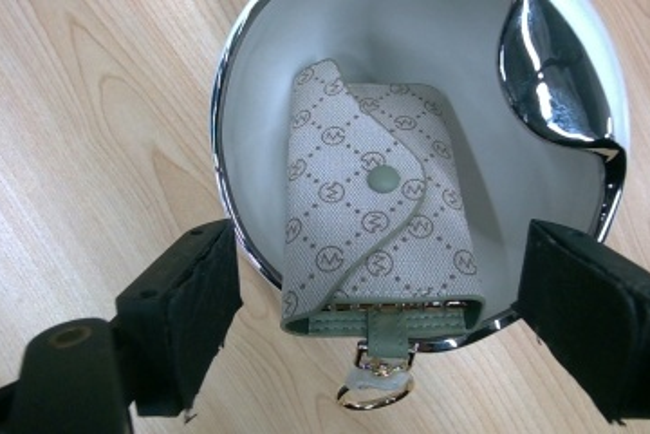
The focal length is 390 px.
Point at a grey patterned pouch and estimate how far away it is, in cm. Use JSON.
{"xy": [381, 281], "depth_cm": 11.8}
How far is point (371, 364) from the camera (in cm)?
12.5
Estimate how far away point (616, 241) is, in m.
0.233
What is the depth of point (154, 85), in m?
0.193
